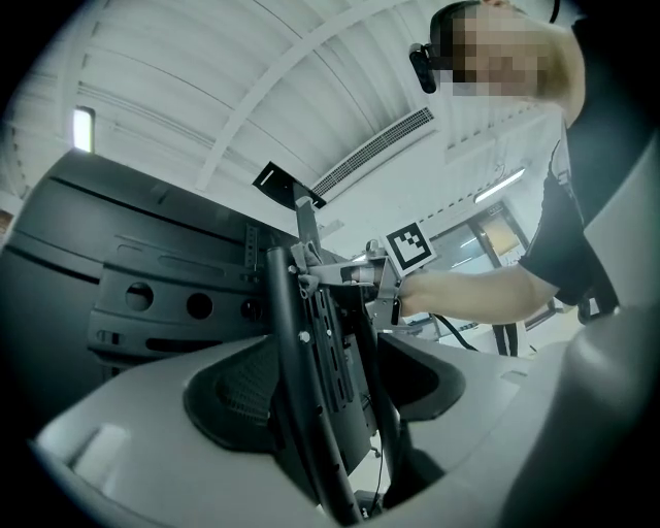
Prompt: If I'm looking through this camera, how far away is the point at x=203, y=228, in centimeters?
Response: 26 cm

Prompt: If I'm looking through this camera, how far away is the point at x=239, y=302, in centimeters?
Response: 19 cm

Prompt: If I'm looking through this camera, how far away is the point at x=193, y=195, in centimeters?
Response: 28 cm

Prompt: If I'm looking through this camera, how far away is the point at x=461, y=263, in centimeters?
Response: 278 cm

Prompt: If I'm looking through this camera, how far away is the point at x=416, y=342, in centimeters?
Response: 6 cm

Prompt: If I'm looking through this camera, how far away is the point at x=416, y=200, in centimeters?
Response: 236 cm

